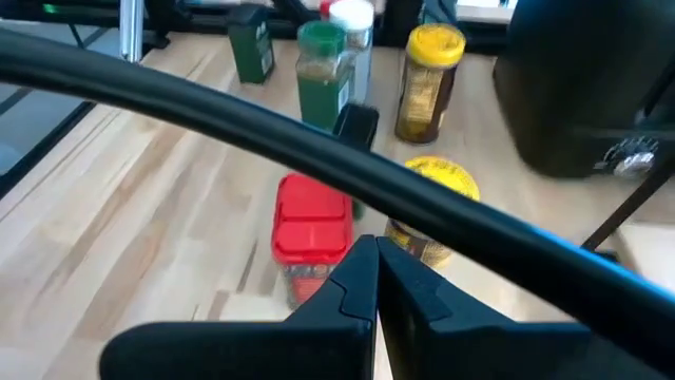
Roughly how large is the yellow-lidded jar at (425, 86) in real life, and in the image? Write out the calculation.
True size: about 11.4 cm
Edge pixels: (411, 143), (441, 25)
Size in the image = sqrt((441 - 411)^2 + (143 - 25)^2) = 122 px
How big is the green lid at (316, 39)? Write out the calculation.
True size: about 4.2 cm
Edge pixels: (297, 39), (345, 39)
Size in the image = 345 - 297 = 48 px
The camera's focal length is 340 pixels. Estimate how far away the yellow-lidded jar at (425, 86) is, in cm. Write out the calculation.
Distance from the camera = focal length * true size / size in the image = 340 * 11.4 / 122 = 31.8 cm
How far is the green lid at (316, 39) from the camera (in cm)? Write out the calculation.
Distance from the camera = focal length * true size / size in the image = 340 * 4.2 / 48 = 29.8 cm
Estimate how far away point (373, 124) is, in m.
0.268
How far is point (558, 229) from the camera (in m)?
0.297
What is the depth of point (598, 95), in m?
0.272
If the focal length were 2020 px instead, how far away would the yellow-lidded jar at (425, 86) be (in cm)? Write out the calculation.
Distance from the camera = focal length * true size / size in the image = 2020 * 11.4 / 122 = 188.8 cm
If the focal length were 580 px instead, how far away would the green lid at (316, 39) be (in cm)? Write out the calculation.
Distance from the camera = focal length * true size / size in the image = 580 * 4.2 / 48 = 50.8 cm
